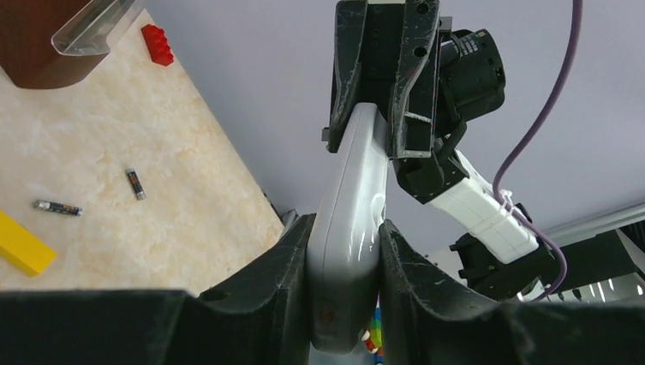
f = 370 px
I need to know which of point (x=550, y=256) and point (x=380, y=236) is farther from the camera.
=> Point (x=550, y=256).
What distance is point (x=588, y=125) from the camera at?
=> 69.8 cm.
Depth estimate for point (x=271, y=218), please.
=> 79.2 cm.
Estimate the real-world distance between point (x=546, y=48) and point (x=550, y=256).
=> 42.1 cm.
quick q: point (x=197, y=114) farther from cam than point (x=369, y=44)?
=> Yes.
